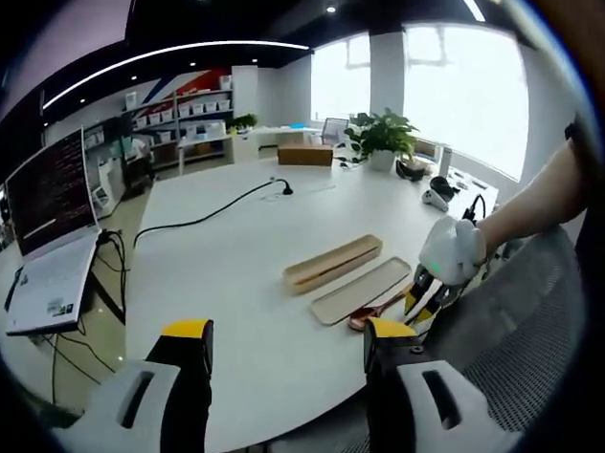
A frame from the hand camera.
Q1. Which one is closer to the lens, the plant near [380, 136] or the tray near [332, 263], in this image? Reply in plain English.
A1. That's the tray.

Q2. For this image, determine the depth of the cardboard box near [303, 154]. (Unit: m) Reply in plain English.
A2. Close to 1.017 m.

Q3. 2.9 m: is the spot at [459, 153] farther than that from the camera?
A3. No.

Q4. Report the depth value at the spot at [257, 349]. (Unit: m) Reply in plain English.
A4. It's about 0.250 m away.

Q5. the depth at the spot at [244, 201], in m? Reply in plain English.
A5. About 0.662 m.

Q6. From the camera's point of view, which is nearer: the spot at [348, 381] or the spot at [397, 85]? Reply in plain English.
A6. The spot at [348, 381] is in front.

